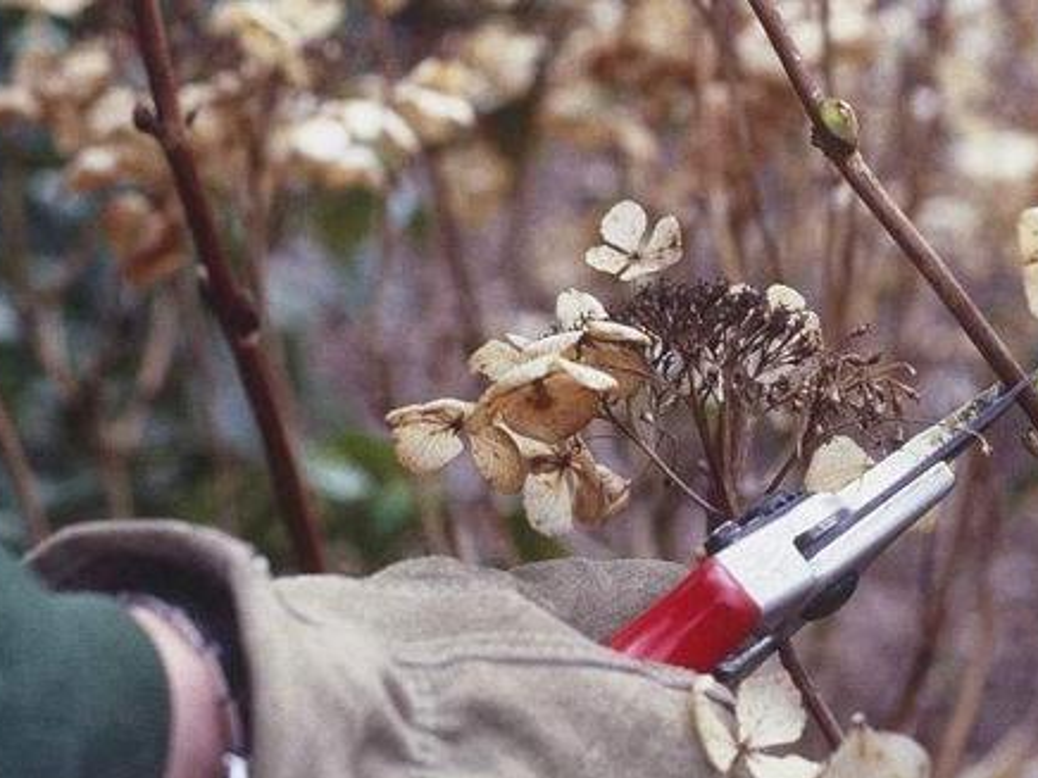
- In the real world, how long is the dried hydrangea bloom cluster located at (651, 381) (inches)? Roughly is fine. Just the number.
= 5
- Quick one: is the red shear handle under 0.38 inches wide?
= Nope
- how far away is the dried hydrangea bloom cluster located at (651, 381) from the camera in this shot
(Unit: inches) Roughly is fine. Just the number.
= 31
